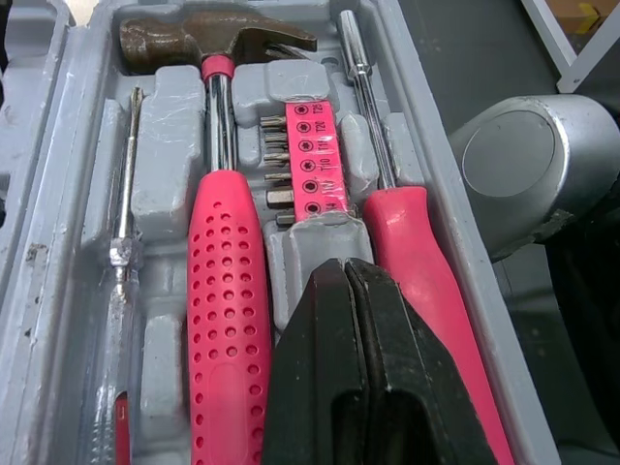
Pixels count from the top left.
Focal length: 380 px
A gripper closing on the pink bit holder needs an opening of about 1.6 cm.
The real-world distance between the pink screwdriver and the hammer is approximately 5.0 cm.
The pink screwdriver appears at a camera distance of 10.5 cm.
